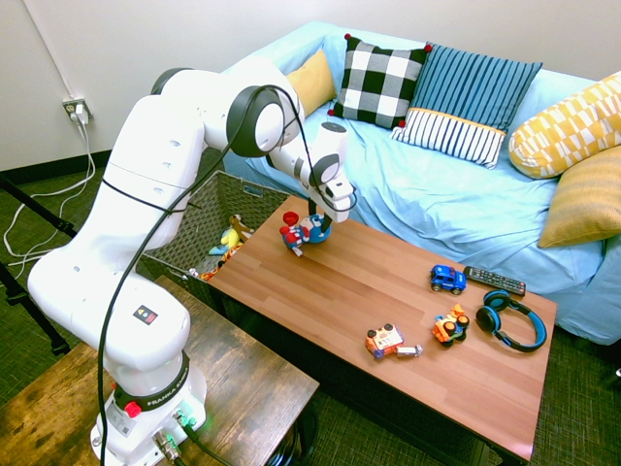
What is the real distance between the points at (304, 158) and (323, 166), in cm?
5.0
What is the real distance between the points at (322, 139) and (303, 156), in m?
0.067
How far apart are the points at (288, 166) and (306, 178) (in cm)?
5.4
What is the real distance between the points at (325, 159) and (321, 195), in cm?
19.5
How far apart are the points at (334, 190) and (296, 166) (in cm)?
14.3
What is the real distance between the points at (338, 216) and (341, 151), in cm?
18.5
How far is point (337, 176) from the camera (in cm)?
103.3
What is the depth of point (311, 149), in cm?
92.6
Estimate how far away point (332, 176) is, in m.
0.963
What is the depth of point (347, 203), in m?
1.055
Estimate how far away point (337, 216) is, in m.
1.065
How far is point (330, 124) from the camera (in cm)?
95.6
